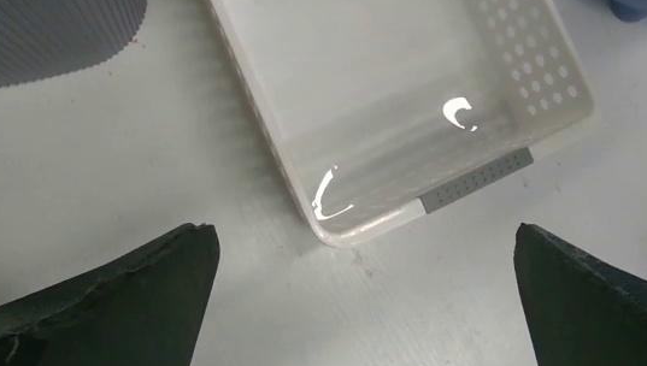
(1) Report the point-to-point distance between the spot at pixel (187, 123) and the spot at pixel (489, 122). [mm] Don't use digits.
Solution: Two hundred twenty-seven millimetres.
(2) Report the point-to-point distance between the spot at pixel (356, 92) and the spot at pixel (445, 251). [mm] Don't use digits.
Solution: One hundred thirty-six millimetres.
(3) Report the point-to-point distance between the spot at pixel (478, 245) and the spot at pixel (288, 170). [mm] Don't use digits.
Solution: One hundred sixty-one millimetres.
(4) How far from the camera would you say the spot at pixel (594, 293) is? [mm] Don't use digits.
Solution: Ninety-five millimetres.
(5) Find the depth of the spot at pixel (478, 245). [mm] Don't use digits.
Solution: Three hundred ninety-two millimetres.
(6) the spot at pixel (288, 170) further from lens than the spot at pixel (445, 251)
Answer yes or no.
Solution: No.
